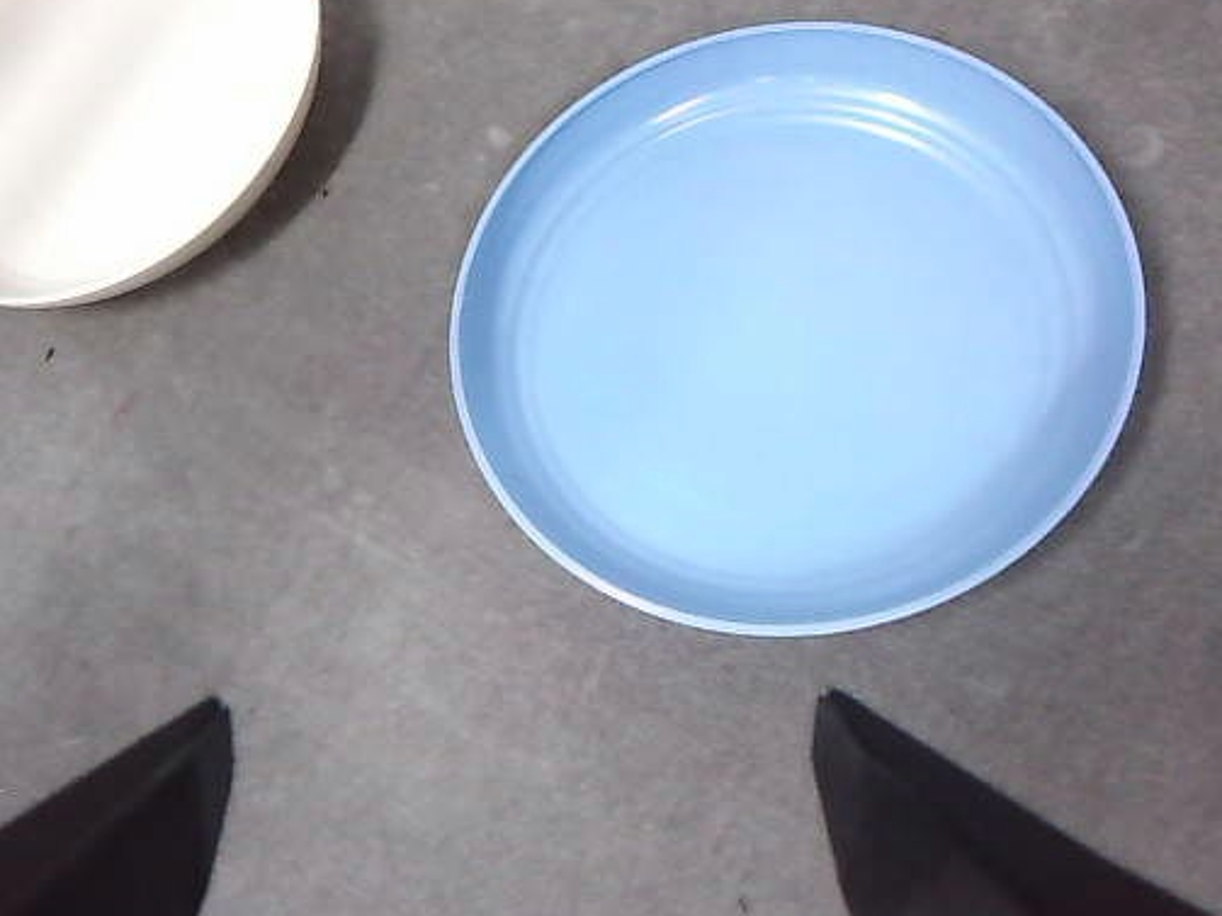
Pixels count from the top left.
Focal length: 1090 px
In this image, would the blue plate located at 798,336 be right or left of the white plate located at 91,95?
right
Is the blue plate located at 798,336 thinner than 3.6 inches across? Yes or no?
no
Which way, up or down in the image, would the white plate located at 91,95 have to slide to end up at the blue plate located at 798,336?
down
